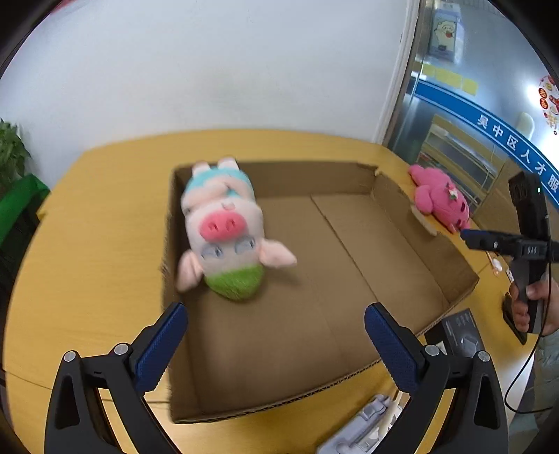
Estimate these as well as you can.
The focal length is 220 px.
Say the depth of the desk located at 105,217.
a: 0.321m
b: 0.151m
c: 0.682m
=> a
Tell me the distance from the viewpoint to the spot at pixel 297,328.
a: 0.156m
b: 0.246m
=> b
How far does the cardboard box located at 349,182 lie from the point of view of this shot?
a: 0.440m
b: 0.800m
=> a
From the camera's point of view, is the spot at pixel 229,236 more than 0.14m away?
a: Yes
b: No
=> a
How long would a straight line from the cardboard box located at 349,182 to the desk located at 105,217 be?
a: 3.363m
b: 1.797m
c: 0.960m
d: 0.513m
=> d
